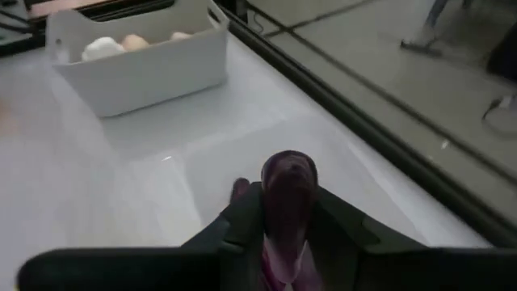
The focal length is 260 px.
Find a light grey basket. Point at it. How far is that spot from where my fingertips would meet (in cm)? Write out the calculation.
Where the fingertips would meet: pixel (284, 192), depth: about 10.9 cm
Light grey basket: pixel (123, 82), depth: about 28.4 cm
Ahead = object depth - fingertip depth = 28.4 - 10.9 = 17.5 cm
Right of the fingertips: about -15.9 cm
Down from the fingertips: about -9.0 cm
Total distance = sqrt(ahead^2 + right^2 + down^2) = sqrt(17.5^2 + (-15.9)^2 + (-9.0)^2) = 25.3 cm
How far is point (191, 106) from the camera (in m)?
0.336
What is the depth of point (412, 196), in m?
0.255
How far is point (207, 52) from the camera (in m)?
0.304
